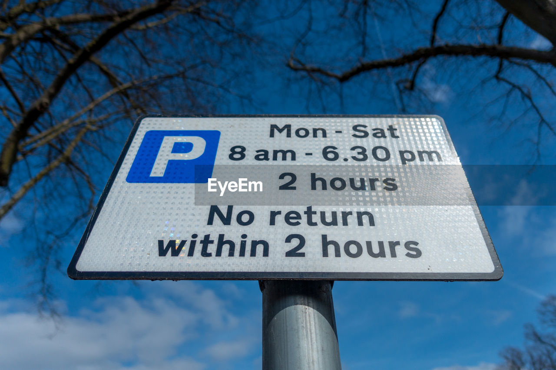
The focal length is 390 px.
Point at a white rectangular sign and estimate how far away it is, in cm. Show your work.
Location: (288, 202)
Edges: (97, 205), (474, 202)
Span in pixels = sqrt((474 - 97)**2 + (205 - 202)**2) = 377 px
Real span ~ 43.1 cm
Distance from the camera = focal length * real span / span in pixels = 390 * 43.1 / 377 = 44.6 cm
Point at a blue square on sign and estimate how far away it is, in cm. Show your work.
Location: (174, 156)
Edges: (131, 166), (216, 148)
Span in pixels = sqrt((216 - 131)**2 + (166 - 148)**2) = 87 px
Real span ~ 11.3 cm
Distance from the camera = focal length * real span / span in pixels = 390 * 11.3 / 87 = 50.7 cm
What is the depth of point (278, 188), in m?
0.459
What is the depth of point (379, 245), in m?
0.406
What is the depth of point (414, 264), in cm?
39.0
